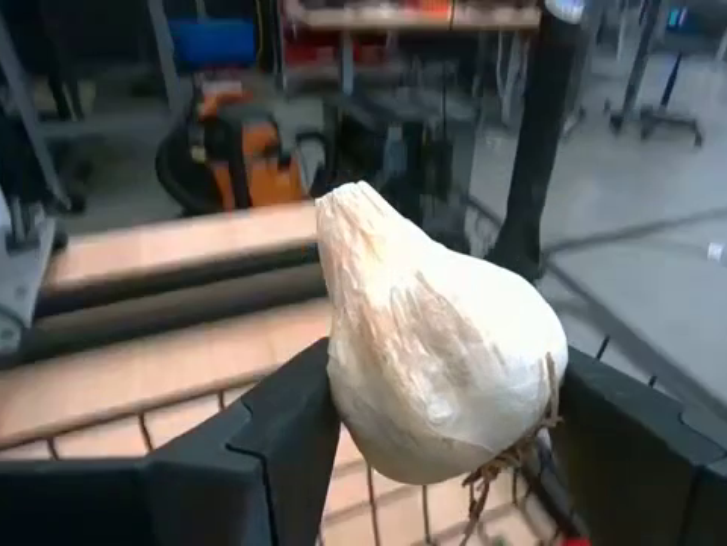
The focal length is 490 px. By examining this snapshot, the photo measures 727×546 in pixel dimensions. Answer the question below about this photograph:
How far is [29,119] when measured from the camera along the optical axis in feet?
7.365

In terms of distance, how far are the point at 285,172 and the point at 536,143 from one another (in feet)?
3.021

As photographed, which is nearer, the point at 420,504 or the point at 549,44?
the point at 420,504

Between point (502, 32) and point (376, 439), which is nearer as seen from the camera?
point (376, 439)

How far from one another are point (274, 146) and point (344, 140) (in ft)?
1.270

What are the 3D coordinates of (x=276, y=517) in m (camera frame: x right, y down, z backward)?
(-0.011, 0.032, -0.065)

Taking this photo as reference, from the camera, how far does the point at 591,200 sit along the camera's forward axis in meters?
2.593

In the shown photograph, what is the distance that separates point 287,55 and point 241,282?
123.63 inches

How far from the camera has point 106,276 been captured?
1.440 feet

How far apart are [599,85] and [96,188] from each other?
11.322 feet

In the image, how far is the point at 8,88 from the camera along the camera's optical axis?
2.187 metres

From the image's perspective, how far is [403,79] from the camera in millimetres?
3261

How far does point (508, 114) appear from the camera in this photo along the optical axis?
3464 millimetres

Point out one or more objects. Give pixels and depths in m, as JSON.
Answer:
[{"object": "whitish garlic bulb", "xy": [427, 357], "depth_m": 0.084}]

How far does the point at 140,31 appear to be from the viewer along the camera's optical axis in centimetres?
254.1

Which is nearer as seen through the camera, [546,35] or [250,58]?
[546,35]

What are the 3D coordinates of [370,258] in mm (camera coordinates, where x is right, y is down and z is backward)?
(2, -3, -97)

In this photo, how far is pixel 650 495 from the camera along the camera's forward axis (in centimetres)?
6.4
